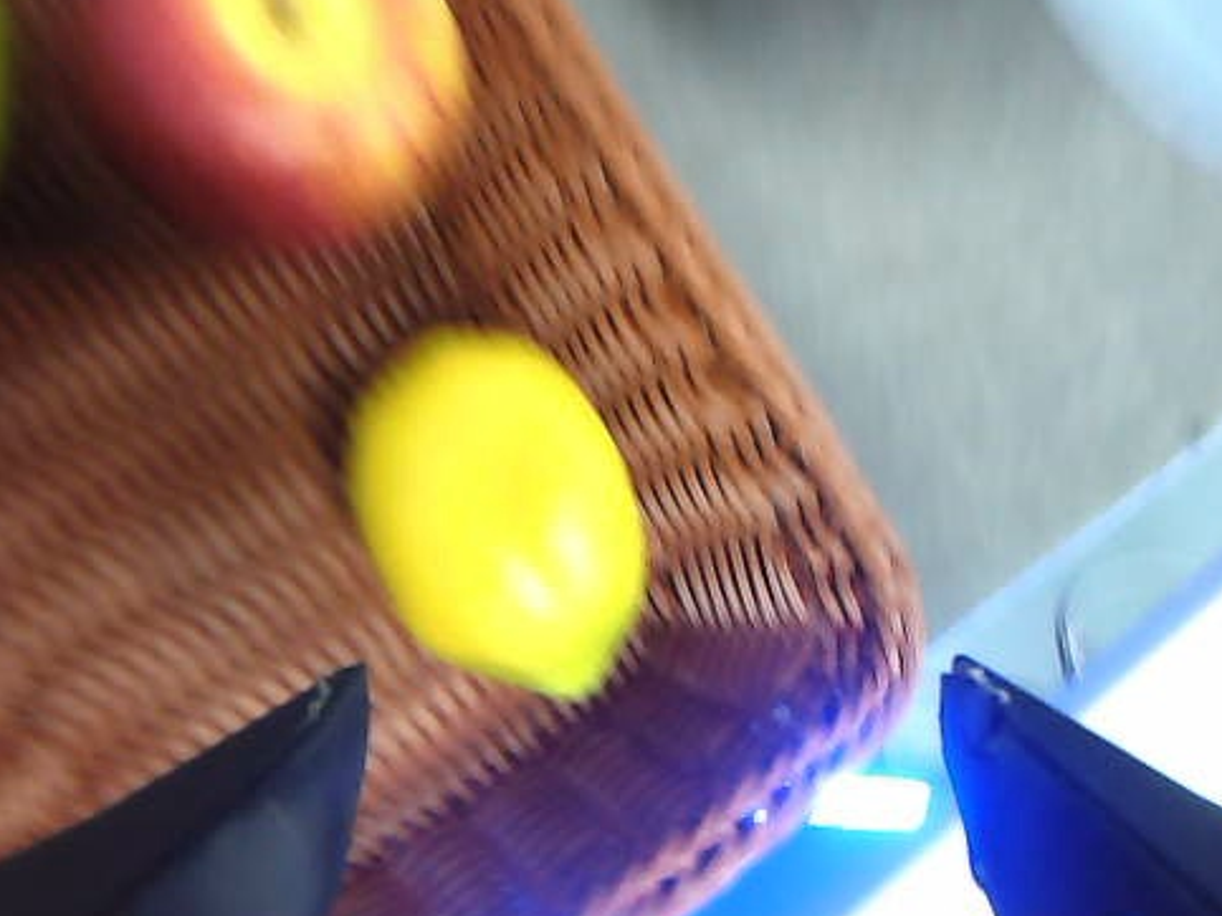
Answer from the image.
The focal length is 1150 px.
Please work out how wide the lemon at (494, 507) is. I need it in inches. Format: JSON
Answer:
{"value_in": 2.1}
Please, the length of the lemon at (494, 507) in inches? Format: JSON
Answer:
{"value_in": 3.3}
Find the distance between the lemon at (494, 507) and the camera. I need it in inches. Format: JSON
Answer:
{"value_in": 8.8}
